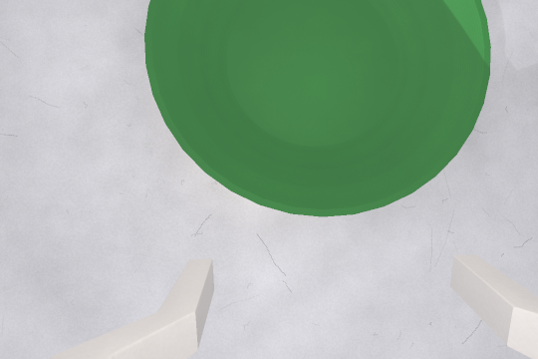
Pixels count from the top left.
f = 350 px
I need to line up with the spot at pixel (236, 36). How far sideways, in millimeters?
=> left 36 mm
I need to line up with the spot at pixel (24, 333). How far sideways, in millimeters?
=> left 131 mm
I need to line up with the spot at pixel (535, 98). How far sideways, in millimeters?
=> right 118 mm
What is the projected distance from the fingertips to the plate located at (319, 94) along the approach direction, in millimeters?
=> 75 mm
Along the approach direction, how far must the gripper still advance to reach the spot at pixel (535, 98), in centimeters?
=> 8.4 cm
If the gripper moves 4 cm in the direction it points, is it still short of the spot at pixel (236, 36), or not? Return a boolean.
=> true
